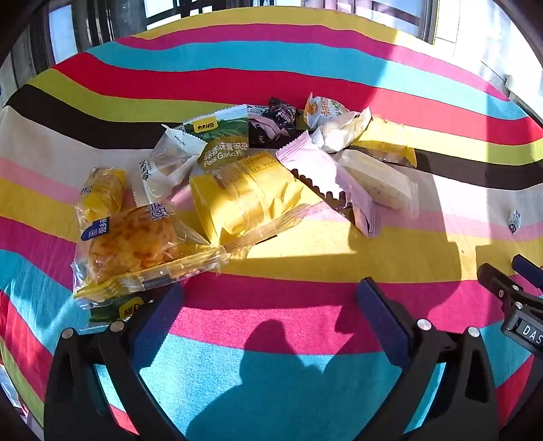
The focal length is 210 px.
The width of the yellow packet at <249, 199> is 0.061 m.
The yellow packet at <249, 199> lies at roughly 0.108 m from the camera.
